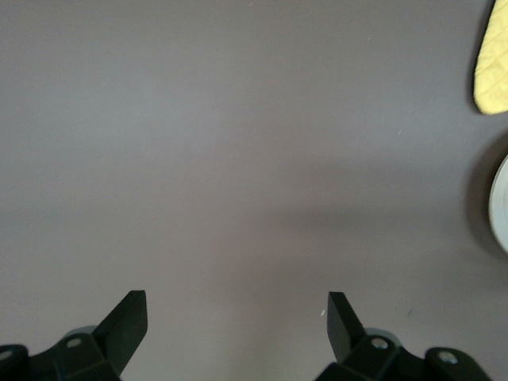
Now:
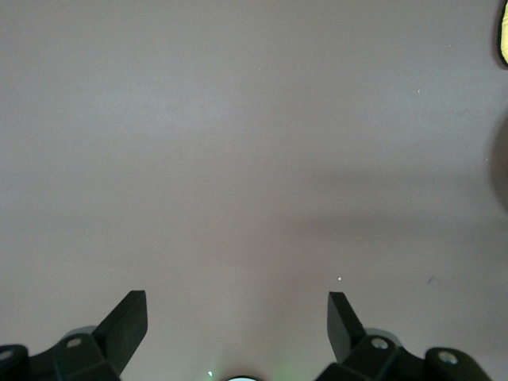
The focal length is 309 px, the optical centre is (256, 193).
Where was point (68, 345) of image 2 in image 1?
on the gripper
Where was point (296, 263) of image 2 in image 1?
[281, 297]
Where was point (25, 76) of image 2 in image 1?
[1, 107]
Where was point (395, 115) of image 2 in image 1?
[378, 154]
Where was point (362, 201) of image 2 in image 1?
[346, 236]
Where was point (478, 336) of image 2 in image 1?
hidden
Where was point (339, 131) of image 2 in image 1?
[324, 168]
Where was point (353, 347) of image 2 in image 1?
on the gripper
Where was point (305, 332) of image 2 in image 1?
[290, 365]
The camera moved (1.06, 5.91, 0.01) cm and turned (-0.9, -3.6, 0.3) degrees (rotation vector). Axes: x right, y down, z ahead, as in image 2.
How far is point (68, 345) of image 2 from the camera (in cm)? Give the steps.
Same point in image 1: it moves with the camera, so can't triangulate
Depth ≈ 10.3 cm
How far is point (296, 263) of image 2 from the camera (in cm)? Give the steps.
Same point in image 1: (281, 297)
Lens distortion: small
With the camera's turn undone = (281, 297) rotated by (0.9, 3.6, -0.3) degrees = (301, 292)
Disparity in y = 292 - 263 = 29 px
Pixels from centre = 292 - 193 = 99 px
Depth = (focal length * move down - pixels from centre * move ahead) / disparity = (309 * 5.91 - 99 * 0.01) / 29 = (1826.19 - 0.99) / 29 = 1825.2 / 29 = 62.9 cm
